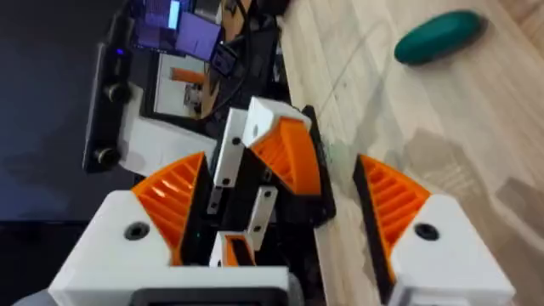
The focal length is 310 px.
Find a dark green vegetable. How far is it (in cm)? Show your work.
Location: (456, 28)
Endpoints: (431, 18), (447, 53)
Apparent size = √((447 − 431)² + (53 − 18)²) = 38 px
Physical size ≈ 3.5 cm
Distance from the camera = focal length × physical size / apparent size = 310 × 3.5 / 38 = 28.6 cm
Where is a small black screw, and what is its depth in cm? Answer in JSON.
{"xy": [426, 230], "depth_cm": 11.9}
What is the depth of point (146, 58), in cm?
215.8
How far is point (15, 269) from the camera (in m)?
1.39
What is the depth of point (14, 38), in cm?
184.4
